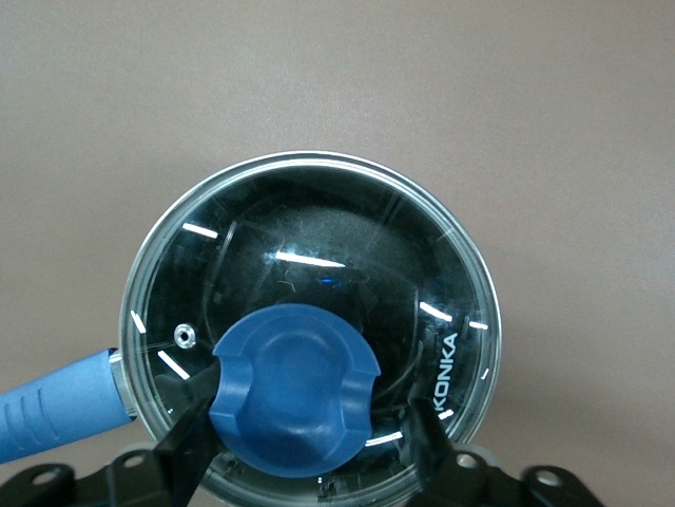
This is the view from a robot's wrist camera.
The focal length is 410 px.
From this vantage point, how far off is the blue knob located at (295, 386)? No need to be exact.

About 14 cm from the camera.

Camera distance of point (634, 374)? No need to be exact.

27 cm or so.

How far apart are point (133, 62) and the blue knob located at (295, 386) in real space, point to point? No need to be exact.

About 23 cm.

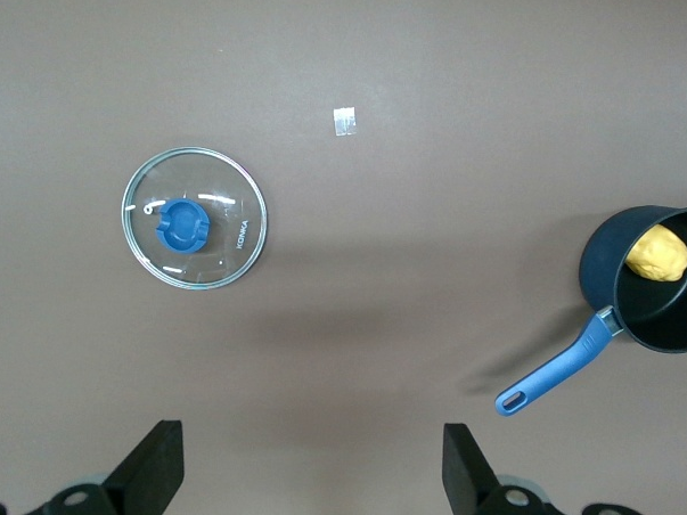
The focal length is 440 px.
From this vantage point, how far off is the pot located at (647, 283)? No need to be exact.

About 56 cm from the camera.

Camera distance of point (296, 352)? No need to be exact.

58 cm or so.

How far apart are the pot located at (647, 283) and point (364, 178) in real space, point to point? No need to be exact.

About 39 cm.

